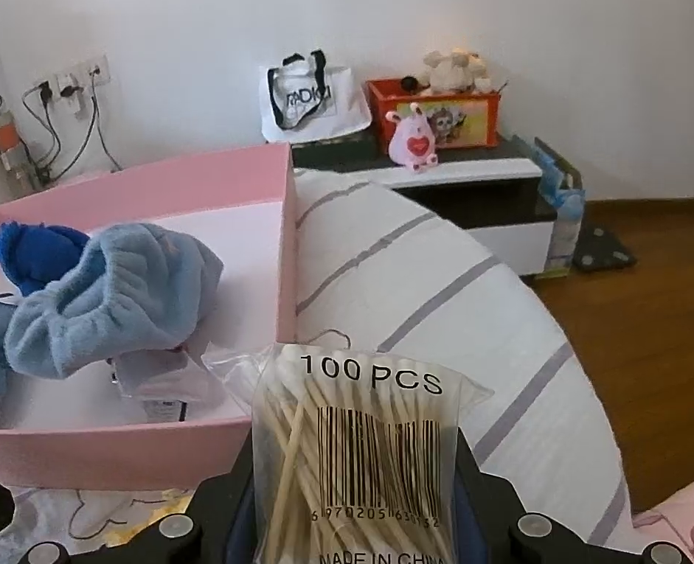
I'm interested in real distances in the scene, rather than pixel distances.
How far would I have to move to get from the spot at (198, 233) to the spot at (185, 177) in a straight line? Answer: 2.1 in
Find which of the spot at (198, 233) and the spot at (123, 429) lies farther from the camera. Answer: the spot at (198, 233)
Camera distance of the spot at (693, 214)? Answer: 75.2 in
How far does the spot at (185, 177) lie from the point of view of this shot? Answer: 14.3 in
